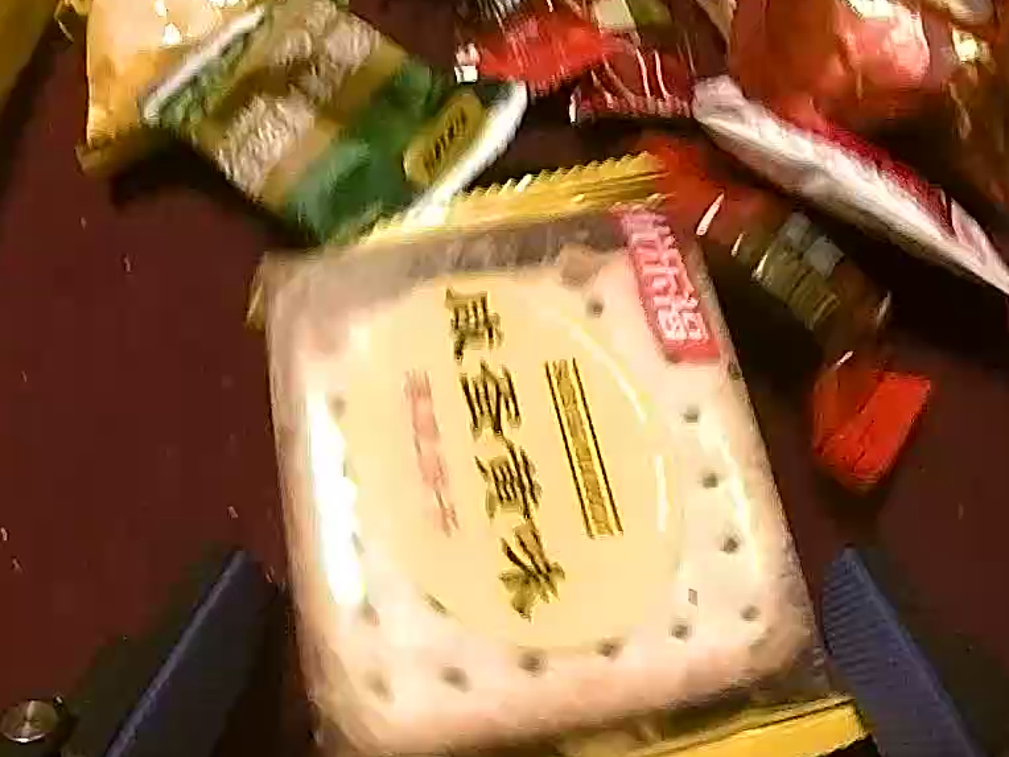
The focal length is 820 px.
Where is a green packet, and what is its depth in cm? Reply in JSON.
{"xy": [299, 97], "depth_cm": 13.9}
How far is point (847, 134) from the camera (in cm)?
14.3
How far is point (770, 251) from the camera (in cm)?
12.3
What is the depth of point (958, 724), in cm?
6.9
